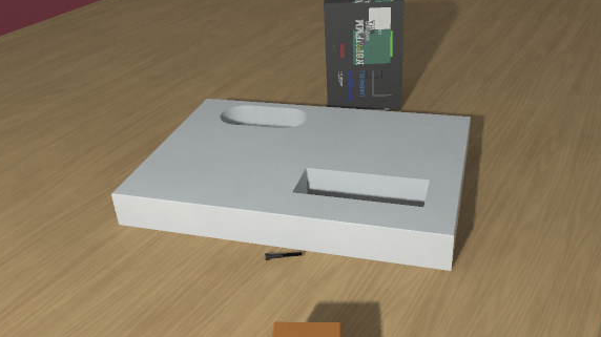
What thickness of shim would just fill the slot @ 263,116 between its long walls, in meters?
0.035
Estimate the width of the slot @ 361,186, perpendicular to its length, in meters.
0.031
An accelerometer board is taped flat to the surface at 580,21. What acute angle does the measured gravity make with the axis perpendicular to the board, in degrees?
0
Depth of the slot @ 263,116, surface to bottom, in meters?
0.017
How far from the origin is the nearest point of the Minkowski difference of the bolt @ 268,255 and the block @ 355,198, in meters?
0.005
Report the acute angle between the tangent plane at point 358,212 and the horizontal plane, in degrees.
0
